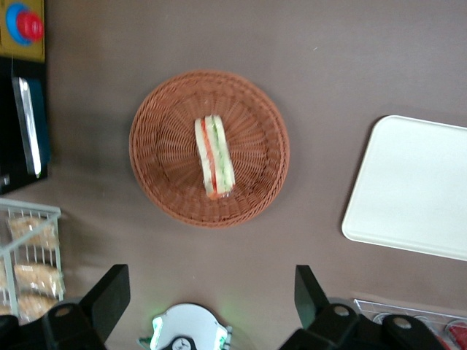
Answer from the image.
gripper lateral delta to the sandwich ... 23 mm left.
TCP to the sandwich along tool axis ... 323 mm.
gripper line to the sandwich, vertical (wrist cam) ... 37 mm up.
